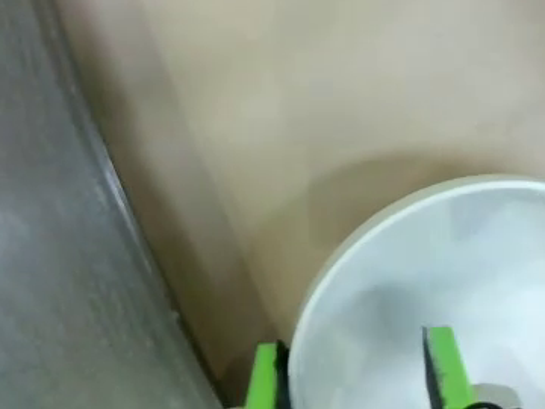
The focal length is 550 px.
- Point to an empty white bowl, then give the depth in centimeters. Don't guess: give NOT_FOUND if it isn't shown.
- x=515, y=284, 17.2 centimeters
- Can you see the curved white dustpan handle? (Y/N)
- N
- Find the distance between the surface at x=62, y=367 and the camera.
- 18.8 centimeters
